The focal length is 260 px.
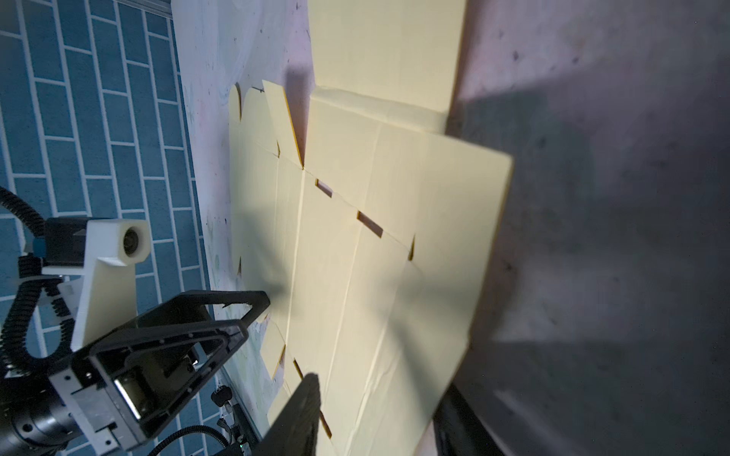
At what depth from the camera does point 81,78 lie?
0.48m

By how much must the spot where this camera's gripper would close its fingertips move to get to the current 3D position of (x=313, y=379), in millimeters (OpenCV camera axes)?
(-19, -5, -5)

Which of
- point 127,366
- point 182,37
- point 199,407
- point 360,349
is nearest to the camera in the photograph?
point 360,349

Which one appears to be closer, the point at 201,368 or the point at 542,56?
the point at 542,56

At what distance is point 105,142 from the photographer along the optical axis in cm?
50.5

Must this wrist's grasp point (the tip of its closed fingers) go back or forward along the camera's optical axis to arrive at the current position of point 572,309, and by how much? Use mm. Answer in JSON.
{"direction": "back", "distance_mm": 28}

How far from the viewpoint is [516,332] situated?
0.08 m

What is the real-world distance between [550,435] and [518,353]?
2.2cm

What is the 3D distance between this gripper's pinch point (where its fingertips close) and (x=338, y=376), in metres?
0.07

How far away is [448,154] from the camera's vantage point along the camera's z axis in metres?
0.08

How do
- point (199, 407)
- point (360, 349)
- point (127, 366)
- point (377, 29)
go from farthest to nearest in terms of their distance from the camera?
point (199, 407), point (127, 366), point (360, 349), point (377, 29)

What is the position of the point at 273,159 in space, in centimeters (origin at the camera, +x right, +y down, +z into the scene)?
(-7.3, -5.6, 19.2)

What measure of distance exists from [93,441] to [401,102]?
253 mm

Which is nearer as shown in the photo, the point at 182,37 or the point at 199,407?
the point at 182,37

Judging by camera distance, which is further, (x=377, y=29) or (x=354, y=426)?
(x=354, y=426)

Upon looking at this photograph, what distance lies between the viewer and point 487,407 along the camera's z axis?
88 mm

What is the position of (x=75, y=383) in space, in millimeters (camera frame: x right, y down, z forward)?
(-178, 81, 154)

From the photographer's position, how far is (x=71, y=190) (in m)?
0.48

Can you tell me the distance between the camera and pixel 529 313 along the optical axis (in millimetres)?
74

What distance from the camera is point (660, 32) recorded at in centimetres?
5.0

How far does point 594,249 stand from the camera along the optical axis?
61 mm

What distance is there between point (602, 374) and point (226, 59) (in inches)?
14.22

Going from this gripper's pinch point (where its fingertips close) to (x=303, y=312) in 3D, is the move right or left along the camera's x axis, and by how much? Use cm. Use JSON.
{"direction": "left", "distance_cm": 4.6}

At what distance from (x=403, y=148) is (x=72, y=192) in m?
0.69

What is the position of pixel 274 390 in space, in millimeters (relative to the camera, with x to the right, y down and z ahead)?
(-105, 153, 277)

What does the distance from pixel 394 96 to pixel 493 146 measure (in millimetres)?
38

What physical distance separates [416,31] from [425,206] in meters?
0.05
